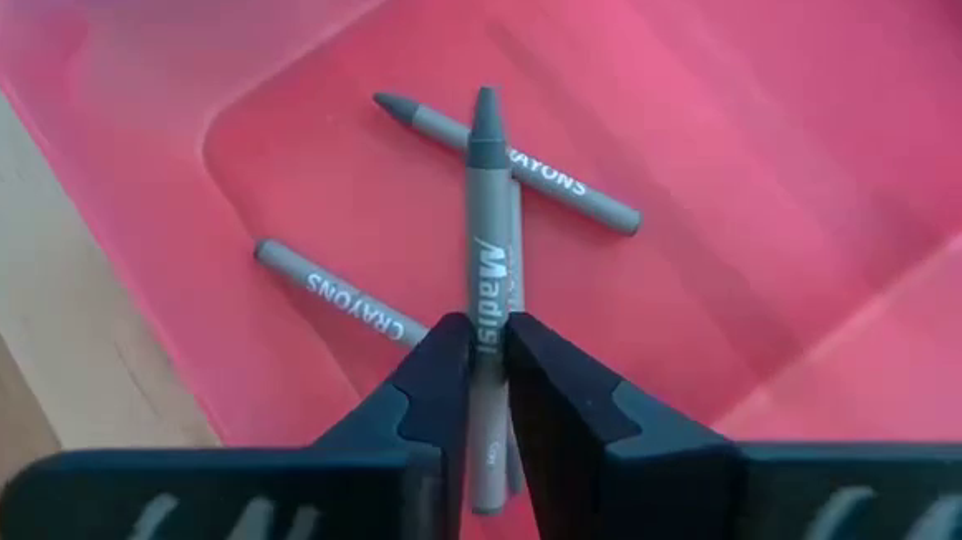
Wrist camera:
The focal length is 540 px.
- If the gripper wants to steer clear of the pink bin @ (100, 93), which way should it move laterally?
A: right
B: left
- A: right
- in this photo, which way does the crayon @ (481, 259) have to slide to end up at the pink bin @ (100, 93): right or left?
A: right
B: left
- B: left
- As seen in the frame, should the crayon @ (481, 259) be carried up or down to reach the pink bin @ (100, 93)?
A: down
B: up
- B: up
